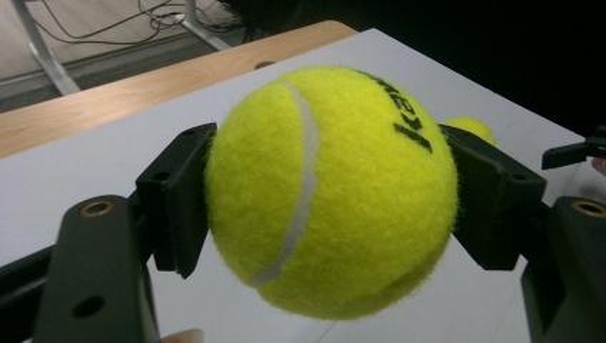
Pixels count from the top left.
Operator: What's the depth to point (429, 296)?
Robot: 25.3 cm.
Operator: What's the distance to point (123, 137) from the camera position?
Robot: 32.1 cm.
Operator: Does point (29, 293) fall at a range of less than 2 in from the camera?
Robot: Nope.
